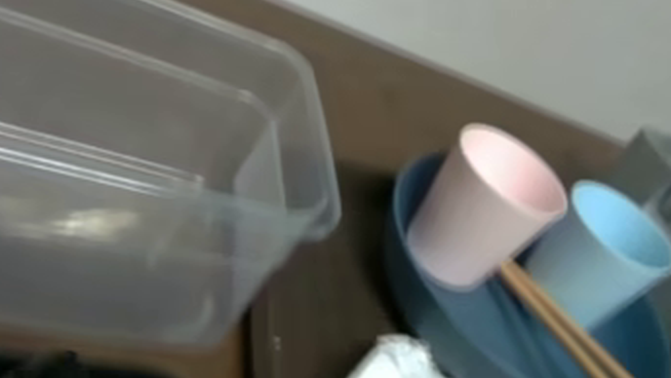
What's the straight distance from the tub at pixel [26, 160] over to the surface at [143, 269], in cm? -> 6.7 cm.
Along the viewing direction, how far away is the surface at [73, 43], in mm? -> 308 mm.
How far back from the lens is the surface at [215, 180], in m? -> 0.358 m.
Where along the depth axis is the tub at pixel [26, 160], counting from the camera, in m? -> 0.200 m.
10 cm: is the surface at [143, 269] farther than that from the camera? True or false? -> True.
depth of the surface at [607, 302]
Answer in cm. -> 38.4 cm.
